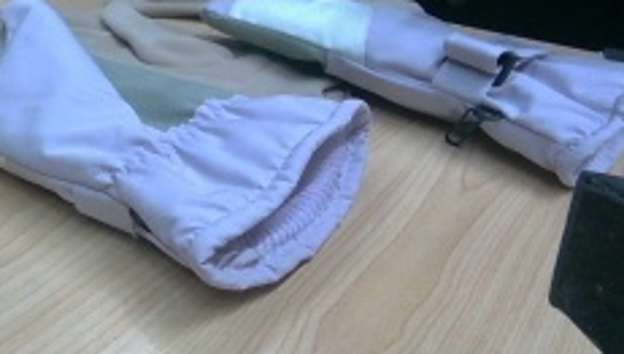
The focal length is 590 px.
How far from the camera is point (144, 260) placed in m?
0.200

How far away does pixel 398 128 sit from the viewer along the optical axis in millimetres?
311

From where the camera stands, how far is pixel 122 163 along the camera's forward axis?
19.5 cm

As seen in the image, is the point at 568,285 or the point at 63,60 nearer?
the point at 568,285

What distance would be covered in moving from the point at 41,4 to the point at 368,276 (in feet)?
0.616

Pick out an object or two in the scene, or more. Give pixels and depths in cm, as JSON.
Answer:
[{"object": "grey palm", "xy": [166, 98], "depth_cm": 25.8}]

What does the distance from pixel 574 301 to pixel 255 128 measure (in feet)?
0.463

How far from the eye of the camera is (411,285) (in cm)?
20.7

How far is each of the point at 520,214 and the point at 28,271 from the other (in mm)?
190

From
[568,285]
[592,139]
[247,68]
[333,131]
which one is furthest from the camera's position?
[247,68]

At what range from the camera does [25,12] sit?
24.8 cm

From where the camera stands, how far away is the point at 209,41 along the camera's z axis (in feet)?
1.192

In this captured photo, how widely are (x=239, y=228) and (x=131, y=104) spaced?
0.110m

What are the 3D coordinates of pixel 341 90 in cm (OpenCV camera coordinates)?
(1.5, -4.8, 33.5)

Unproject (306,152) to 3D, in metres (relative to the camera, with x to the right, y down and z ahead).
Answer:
(-0.003, -0.008, 0.202)

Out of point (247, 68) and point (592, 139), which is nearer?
point (592, 139)

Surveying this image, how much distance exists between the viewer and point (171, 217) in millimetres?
174

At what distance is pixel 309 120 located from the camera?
0.724ft
